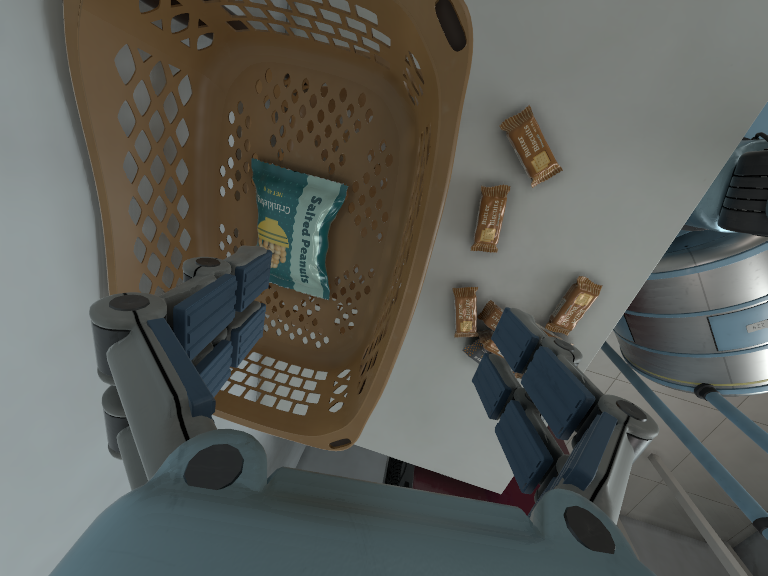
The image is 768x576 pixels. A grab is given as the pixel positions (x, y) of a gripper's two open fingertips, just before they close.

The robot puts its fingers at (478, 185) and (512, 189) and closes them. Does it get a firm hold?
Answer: No

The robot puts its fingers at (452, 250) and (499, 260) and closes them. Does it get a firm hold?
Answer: No

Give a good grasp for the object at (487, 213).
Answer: [[470, 217], [506, 220]]

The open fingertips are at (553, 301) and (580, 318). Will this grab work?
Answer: Yes

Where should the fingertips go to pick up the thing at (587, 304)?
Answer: [[546, 301], [586, 318]]

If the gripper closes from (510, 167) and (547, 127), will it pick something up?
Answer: Yes

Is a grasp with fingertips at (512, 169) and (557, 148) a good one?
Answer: Yes

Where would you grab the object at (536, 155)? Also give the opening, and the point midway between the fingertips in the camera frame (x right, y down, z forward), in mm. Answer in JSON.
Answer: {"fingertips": [[510, 161], [548, 135]], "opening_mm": 62, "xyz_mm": [230, -221, 470]}

